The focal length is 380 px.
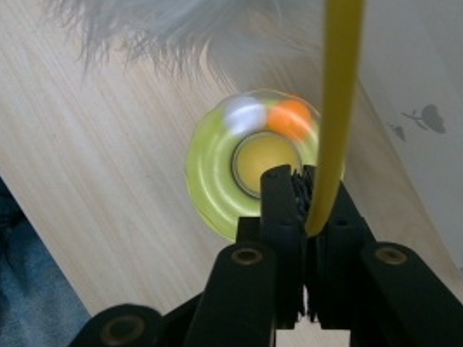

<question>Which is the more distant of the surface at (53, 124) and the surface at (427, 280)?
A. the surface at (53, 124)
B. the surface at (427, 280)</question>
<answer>A</answer>
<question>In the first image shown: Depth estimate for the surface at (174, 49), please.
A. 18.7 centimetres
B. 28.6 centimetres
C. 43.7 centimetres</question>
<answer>B</answer>
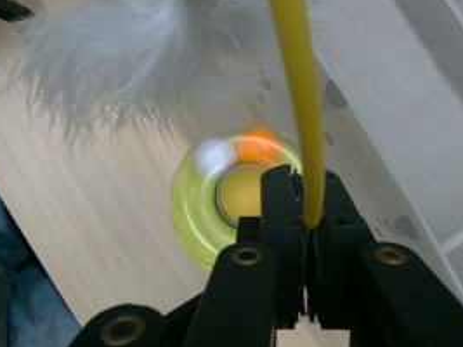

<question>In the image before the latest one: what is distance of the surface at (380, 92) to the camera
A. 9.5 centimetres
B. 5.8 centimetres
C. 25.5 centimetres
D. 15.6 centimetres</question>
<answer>C</answer>
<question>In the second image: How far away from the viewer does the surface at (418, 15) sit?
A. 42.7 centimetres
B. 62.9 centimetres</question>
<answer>A</answer>
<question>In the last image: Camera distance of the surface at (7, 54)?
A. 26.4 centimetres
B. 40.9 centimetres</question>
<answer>B</answer>
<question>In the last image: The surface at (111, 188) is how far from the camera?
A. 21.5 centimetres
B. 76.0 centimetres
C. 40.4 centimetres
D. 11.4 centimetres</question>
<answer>C</answer>
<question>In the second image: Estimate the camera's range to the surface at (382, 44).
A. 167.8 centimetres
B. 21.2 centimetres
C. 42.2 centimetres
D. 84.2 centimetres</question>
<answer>C</answer>
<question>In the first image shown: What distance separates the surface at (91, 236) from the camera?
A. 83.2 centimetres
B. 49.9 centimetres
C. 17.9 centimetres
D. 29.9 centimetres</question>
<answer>D</answer>
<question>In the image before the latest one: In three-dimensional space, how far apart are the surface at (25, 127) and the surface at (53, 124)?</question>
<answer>2.0 centimetres.</answer>
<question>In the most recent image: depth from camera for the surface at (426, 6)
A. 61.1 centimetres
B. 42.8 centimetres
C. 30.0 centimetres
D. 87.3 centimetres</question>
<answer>B</answer>
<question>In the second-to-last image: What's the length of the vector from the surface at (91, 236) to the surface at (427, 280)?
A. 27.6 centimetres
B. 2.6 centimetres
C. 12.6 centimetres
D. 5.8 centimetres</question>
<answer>A</answer>
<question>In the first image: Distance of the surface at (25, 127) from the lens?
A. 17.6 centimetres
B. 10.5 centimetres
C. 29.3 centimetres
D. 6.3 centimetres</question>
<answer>C</answer>
